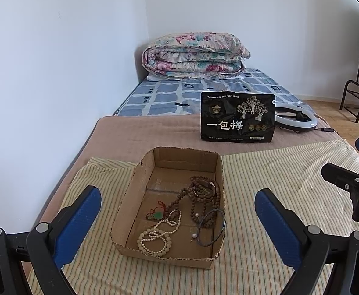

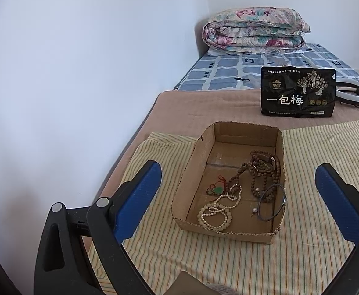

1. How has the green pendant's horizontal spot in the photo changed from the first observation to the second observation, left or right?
Right.
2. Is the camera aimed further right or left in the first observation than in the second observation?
Right.
